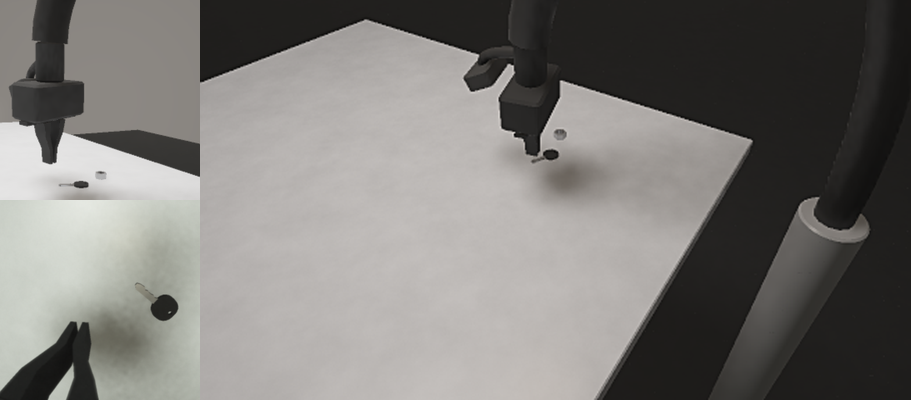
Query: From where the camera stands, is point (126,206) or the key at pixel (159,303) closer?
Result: point (126,206)
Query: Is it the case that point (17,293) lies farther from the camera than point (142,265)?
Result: yes
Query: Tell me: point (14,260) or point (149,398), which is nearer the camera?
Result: point (14,260)
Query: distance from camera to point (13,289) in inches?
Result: ~6.6 inches
